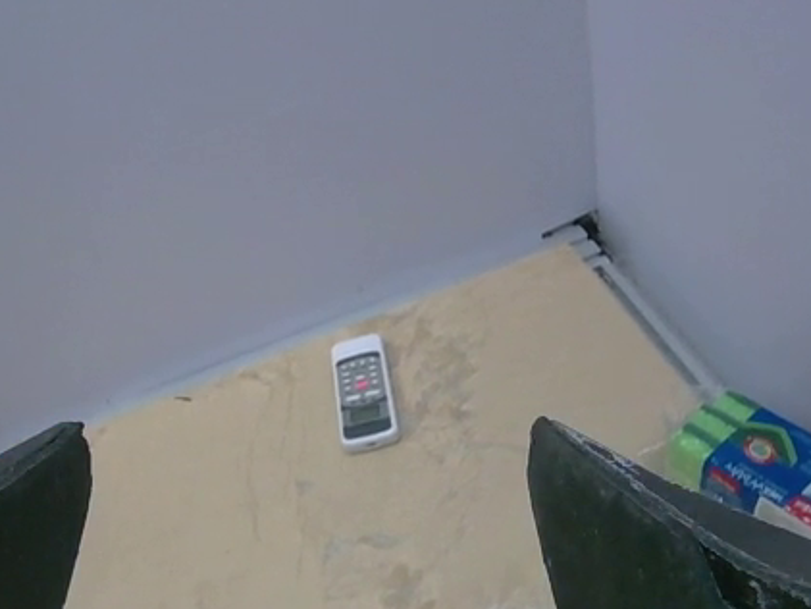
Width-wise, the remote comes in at 5 cm.
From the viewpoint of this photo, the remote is 75 cm away.
